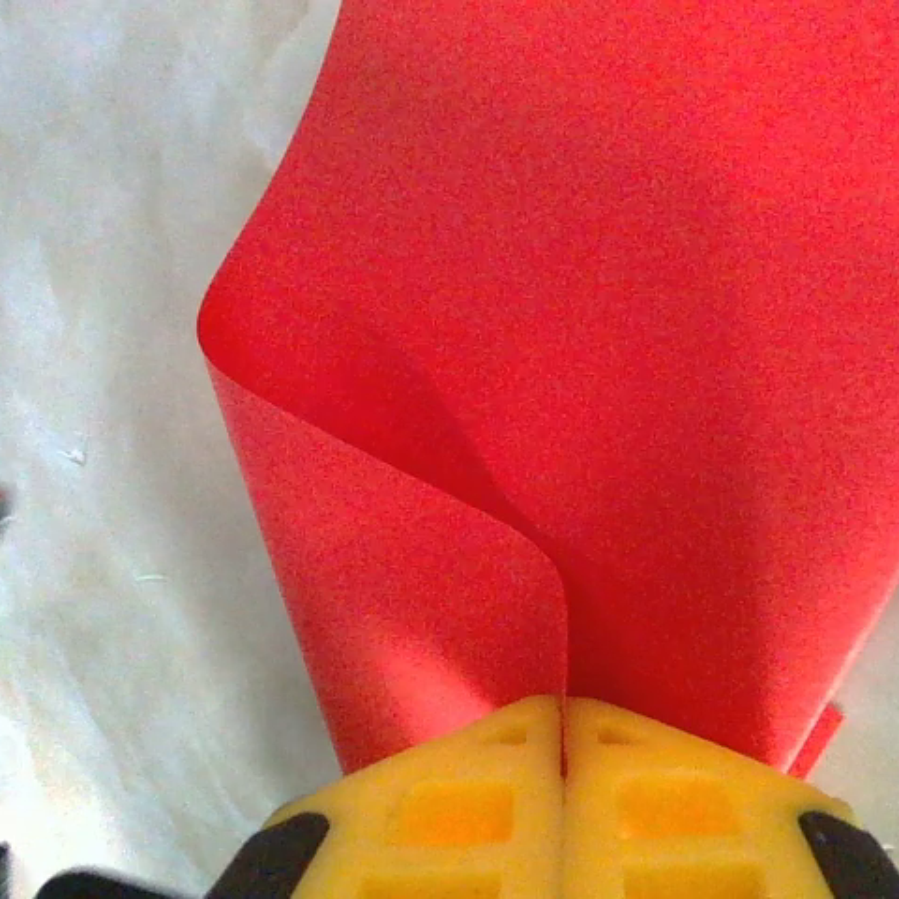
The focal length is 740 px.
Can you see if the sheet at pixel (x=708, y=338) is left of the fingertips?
no

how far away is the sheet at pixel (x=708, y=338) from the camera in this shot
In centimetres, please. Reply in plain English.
The z-distance from the camera to the sheet at pixel (x=708, y=338) is 8.0cm.

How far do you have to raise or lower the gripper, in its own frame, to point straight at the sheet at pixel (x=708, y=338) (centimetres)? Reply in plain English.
In the gripper's frame, the sheet at pixel (x=708, y=338) sits relative to its pointing line, up or down, at 4.9cm up.

